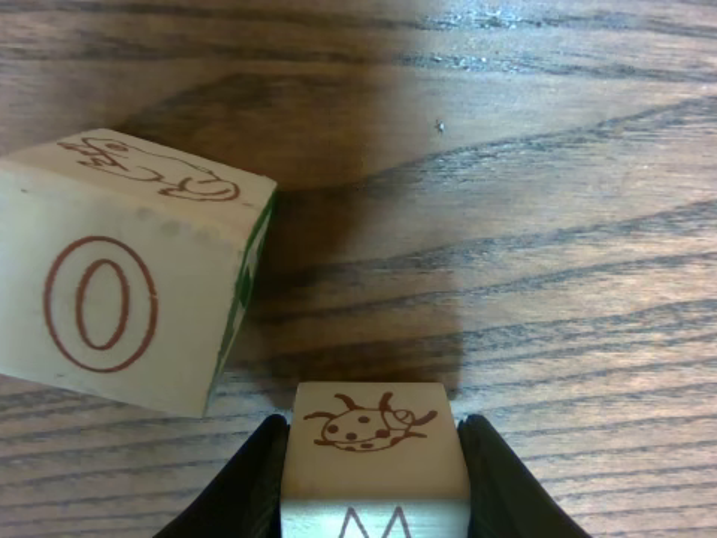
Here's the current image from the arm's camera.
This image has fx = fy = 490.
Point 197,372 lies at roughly 7 centimetres from the camera.
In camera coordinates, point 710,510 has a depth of 12 centimetres.
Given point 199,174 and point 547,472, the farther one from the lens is point 547,472.
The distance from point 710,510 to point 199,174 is 14 centimetres.
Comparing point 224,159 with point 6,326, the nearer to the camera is point 6,326.
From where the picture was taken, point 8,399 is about 10 centimetres away.
